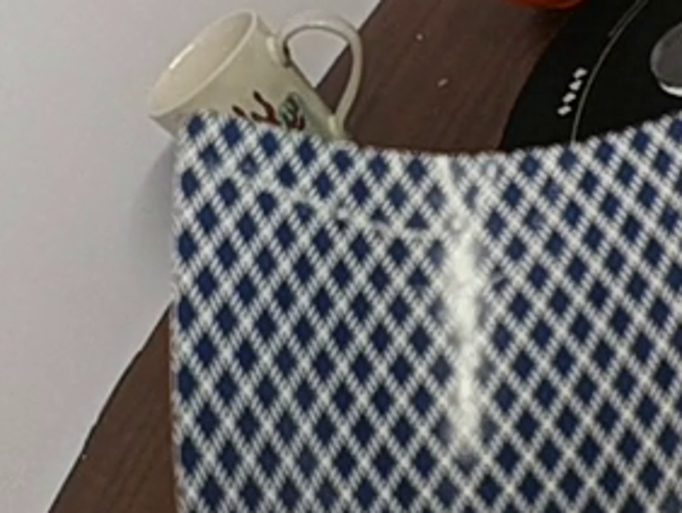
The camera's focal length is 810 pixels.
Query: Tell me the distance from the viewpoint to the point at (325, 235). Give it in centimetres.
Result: 7.6 cm
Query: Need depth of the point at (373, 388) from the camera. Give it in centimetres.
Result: 7.1 cm
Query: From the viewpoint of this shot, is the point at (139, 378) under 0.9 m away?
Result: yes
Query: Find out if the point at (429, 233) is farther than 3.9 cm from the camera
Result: yes
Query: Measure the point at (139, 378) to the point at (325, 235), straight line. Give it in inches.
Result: 21.4 in
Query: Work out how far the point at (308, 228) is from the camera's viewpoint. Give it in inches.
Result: 3.0 in
